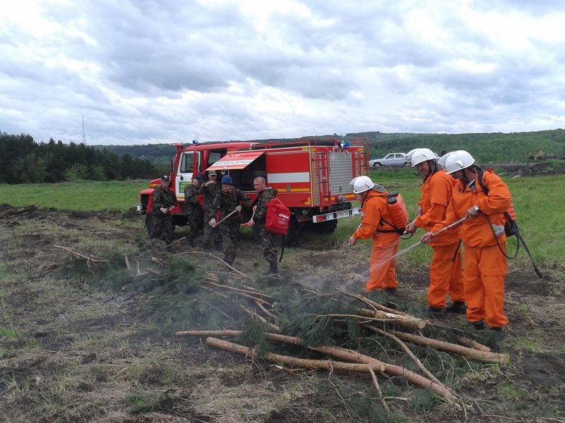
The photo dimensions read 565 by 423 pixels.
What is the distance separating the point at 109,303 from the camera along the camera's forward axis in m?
6.50

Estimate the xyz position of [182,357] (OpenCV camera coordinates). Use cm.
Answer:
(-98, 143, 461)

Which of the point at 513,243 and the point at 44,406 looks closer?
the point at 44,406

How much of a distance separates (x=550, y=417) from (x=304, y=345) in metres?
2.00

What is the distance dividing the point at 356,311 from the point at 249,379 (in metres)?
1.21

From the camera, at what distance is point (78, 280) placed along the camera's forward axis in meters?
7.56

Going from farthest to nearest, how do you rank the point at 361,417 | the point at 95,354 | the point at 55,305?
the point at 55,305, the point at 95,354, the point at 361,417

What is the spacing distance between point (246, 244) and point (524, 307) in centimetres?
681

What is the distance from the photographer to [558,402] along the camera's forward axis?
353 centimetres

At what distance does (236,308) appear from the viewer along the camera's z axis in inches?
221

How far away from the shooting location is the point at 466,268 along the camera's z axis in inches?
192

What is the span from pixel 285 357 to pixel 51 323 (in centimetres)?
319

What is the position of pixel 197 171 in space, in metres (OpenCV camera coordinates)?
(-1.99, -0.93, 11.04)

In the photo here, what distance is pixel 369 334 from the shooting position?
4.54 m

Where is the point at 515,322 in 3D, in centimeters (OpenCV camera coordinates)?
(261, 124, 527)

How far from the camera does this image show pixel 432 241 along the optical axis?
538 cm

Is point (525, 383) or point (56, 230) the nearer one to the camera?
point (525, 383)

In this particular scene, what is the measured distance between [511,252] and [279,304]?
17.1 ft

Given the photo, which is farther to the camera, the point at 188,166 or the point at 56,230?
the point at 56,230

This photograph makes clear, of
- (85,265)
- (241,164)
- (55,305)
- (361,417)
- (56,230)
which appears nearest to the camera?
(361,417)

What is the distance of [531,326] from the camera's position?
202 inches

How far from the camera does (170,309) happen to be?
5.75 metres

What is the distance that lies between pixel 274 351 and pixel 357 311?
88cm
